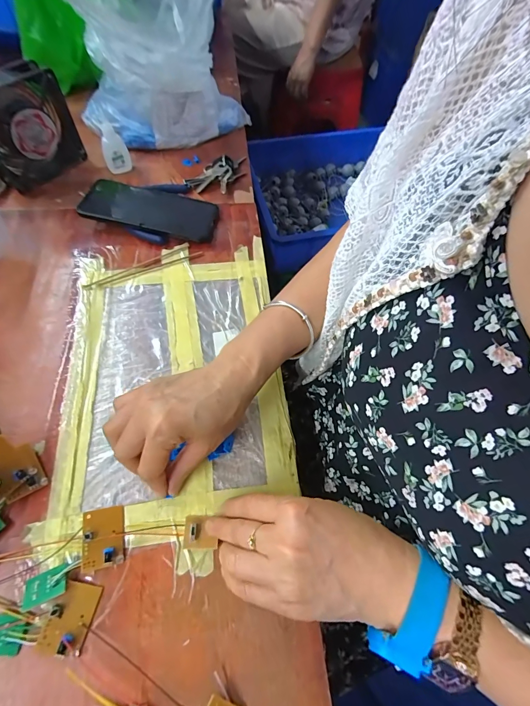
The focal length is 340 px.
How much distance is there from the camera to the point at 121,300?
0.41 meters

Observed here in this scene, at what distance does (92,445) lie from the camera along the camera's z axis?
1.059 ft

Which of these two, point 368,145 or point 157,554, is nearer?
point 157,554

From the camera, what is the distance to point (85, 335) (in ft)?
1.26

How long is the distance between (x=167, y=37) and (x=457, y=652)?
2.351 feet

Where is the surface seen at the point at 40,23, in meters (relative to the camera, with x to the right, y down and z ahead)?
(-0.418, -0.613, 0.633)

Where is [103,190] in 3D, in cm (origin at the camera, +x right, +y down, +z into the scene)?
(-22.8, -22.9, 47.9)

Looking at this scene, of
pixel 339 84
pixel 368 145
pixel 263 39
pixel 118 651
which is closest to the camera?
pixel 118 651

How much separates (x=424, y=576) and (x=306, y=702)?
0.419 feet

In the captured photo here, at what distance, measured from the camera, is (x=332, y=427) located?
34.5 centimetres

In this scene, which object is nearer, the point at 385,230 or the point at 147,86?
the point at 385,230

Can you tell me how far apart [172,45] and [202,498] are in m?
0.59

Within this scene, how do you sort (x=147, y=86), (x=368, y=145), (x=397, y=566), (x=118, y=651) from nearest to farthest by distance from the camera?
(x=397, y=566) → (x=118, y=651) → (x=147, y=86) → (x=368, y=145)

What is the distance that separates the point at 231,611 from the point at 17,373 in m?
0.31

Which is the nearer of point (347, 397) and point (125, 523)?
point (347, 397)

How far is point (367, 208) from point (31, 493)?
36.5cm

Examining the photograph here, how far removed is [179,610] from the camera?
0.860 feet

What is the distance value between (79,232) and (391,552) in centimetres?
52.5

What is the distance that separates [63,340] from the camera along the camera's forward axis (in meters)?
0.38

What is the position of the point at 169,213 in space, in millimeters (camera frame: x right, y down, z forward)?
(-133, -195, 475)

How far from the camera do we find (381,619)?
0.700 feet

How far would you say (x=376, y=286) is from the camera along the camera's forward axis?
21.7 centimetres

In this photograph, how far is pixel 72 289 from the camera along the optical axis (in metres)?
0.42
